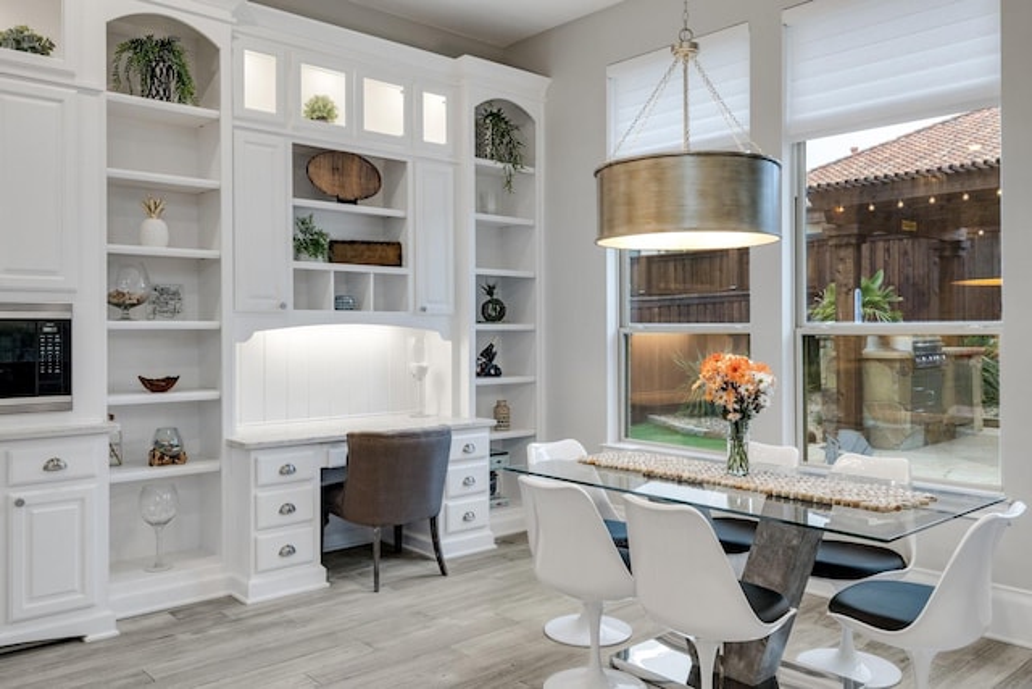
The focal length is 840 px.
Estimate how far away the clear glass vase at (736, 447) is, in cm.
323.6
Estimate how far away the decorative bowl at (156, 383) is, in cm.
418.8
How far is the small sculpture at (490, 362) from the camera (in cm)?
566.8
